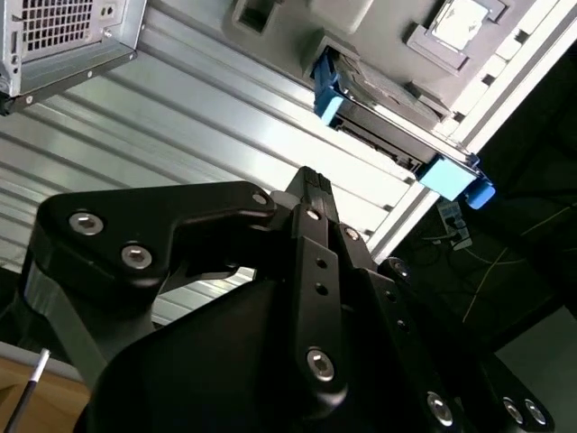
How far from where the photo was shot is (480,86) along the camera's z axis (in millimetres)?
328

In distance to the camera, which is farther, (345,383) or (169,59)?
(169,59)

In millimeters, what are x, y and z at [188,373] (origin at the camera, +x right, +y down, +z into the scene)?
(-17, 27, 61)

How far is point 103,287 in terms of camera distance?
68 millimetres

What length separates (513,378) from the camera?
9.1 cm

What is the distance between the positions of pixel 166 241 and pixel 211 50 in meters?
0.296

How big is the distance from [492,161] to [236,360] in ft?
4.476

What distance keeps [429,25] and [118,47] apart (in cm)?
26.5

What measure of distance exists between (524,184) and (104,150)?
1.345 m

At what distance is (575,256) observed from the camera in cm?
139.0

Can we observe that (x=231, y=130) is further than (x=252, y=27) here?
Yes

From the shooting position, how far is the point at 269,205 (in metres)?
0.114

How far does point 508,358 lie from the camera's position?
5.382 ft

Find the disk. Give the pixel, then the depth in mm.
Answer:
(397, 113), 206 mm

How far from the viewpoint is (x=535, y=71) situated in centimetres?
31.9

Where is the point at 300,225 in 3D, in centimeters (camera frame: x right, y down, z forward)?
(0.4, 0.3, 11.2)

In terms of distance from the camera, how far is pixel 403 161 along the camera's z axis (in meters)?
0.211

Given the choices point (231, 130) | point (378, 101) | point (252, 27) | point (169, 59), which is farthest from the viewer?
point (231, 130)
